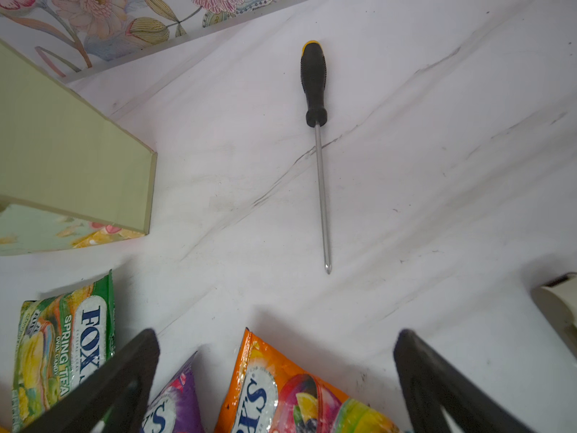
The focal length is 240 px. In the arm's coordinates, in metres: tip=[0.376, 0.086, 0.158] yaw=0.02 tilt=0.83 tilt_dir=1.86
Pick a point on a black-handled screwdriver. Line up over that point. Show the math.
Black-handled screwdriver: pixel (313, 65)
Spot straight below the gripper: (314, 313)
Error right in the picture ~ 0.016 m
Error up in the picture ~ 0.242 m
Picture right, in the arm's axes = (cos(yaw), sin(yaw)) = (cos(0.02), sin(0.02)) = (1.000, 0.020)
Picture up, in the arm's axes = (-sin(yaw), cos(yaw)) = (-0.020, 1.000)
Move = error right * picture right + error up * picture up = 0.016 * (1.000, 0.020) + 0.242 * (-0.020, 1.000) = (0.011, 0.242) m
New position = tip + move = (0.376, 0.086) + (0.011, 0.242) = (0.387, 0.328) m
Length of the move = sqrt(0.011**2 + 0.242**2) = 0.242 m
Lined up to begin with (within 0.02 m)? 0.242 >= 0.02, so no
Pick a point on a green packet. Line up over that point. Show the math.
Green packet: pixel (65, 340)
Spot straight below the gripper: (314, 313)
Error right in the picture ~ -0.266 m
Error up in the picture ~ -0.028 m
Picture right, in the arm's axes = (cos(yaw), sin(yaw)) = (cos(0.02), sin(0.02)) = (1.000, 0.020)
Picture up, in the arm's axes = (-sin(yaw), cos(yaw)) = (-0.020, 1.000)
Move = error right * picture right + error up * picture up = -0.266 * (1.000, 0.020) + (-0.028) * (-0.020, 1.000) = (-0.265, -0.033) m
New position = tip + move = (0.376, 0.086) + (-0.265, -0.033) = (0.111, 0.053) m
Length of the move = sqrt((-0.265)**2 + (-0.033)**2) = 0.267 m
Lined up to begin with (within 0.02 m)? 0.267 >= 0.02, so no
